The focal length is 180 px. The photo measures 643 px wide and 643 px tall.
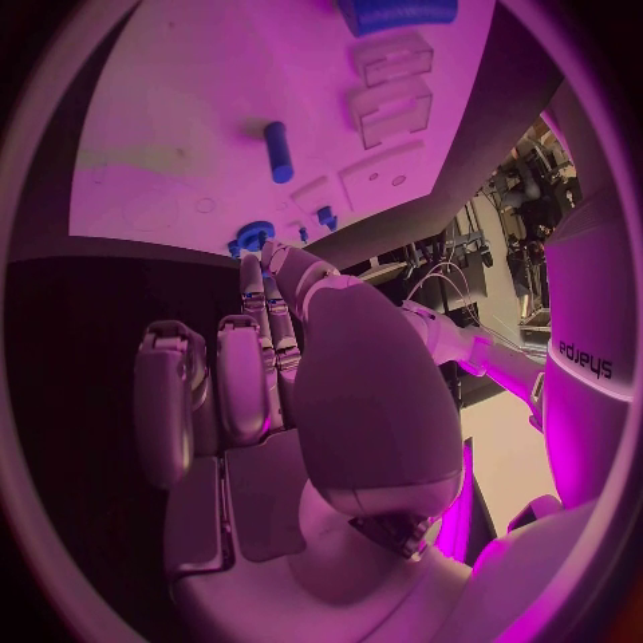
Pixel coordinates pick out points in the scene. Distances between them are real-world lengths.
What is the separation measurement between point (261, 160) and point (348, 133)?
0.087 m

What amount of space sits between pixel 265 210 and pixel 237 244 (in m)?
0.072

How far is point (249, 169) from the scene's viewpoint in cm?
14.7

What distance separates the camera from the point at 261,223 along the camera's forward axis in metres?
0.242

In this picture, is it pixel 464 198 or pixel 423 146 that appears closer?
pixel 423 146

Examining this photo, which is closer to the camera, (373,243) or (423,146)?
(423,146)

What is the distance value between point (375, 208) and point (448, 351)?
1.104ft

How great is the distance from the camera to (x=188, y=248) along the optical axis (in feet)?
0.744

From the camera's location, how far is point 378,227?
413 millimetres

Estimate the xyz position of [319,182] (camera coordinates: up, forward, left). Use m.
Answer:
(0.138, 0.199, -0.003)

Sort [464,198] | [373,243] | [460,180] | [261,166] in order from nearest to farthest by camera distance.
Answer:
[261,166] < [460,180] < [464,198] < [373,243]

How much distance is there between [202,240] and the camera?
0.227 m

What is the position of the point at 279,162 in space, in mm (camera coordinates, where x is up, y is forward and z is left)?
(85, 102, 25)

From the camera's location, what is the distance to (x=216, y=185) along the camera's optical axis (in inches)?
5.82

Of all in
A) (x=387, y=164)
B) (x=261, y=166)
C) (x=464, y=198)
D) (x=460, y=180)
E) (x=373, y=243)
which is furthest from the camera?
(x=373, y=243)

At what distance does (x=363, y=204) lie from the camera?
0.274 metres

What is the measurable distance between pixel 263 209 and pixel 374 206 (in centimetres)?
19.6

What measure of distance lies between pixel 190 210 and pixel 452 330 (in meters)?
0.556

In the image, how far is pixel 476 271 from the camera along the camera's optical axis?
1.122m

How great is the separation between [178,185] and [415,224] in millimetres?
553

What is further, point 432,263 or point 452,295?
point 452,295

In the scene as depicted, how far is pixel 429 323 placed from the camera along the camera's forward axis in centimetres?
37.5

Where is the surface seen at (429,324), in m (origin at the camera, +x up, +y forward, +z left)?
(-0.007, 0.374, -0.263)
